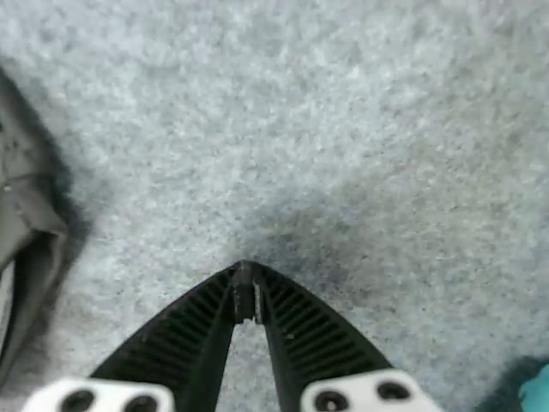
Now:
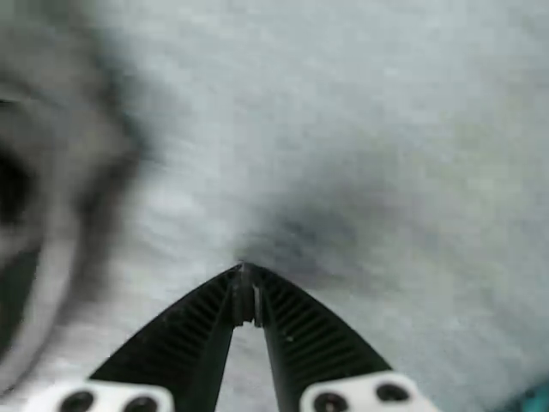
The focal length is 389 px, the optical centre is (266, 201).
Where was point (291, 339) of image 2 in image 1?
on the gripper
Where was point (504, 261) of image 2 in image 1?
[411, 295]
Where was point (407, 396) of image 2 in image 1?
on the gripper
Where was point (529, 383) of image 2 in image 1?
out of view
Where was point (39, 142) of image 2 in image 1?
out of view
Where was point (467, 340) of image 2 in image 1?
hidden
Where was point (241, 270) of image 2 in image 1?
on the gripper
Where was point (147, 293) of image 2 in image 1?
[77, 362]
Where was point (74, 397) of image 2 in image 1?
on the gripper
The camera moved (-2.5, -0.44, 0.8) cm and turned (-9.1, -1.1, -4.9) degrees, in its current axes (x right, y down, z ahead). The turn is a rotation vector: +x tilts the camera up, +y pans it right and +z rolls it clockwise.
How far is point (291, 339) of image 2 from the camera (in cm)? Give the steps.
In image 1: it moves with the camera, so can't triangulate
Estimated depth ≈ 9.0 cm
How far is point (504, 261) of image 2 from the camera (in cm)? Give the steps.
In image 1: (411, 295)
Lens distortion: small
With the camera's turn undone = (411, 295) rotated by (9.1, 1.1, 4.9) degrees = (410, 244)
Shift in x = 410 − 504 = -94 px
Pixels from centre = 410 − 266 = 144 px
Depth = (focal length × move right − pixels from centre × move ahead) / shift = (389 × (-2.5) − 144 × 0.8) / (-94) = (-972.5 − 115.2) / (-94) = -1087.7 / (-94) = 11.6 cm
